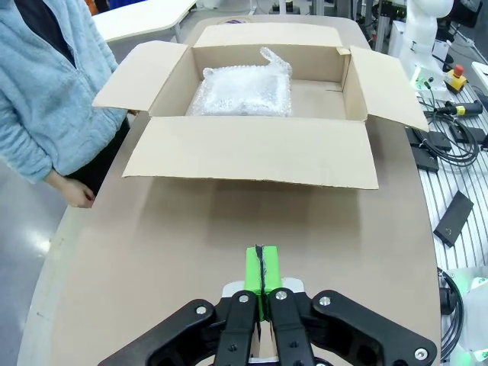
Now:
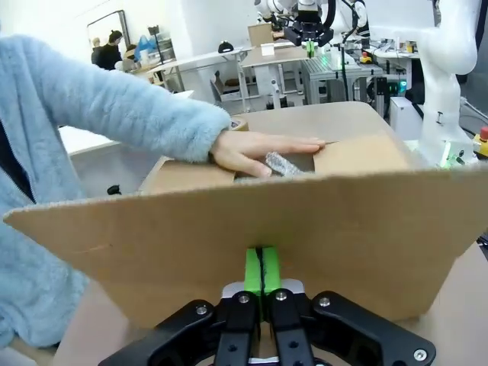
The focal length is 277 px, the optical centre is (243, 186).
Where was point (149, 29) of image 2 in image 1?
out of view
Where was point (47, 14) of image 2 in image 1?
out of view
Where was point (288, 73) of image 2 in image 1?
out of view
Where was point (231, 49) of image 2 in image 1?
out of view
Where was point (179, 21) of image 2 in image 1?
out of view
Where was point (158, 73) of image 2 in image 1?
out of view
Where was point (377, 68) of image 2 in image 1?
out of view
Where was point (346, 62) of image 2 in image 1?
out of view
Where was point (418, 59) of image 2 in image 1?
out of view
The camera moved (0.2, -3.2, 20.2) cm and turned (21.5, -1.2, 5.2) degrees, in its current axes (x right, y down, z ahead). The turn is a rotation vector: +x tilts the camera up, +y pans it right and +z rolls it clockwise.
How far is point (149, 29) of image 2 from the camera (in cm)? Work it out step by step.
In image 1: out of view, so can't triangulate
Depth by eye ≈ 410.5 cm
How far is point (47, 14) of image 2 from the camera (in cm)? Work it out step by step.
In image 1: out of view, so can't triangulate
Depth by eye ≈ 317.5 cm
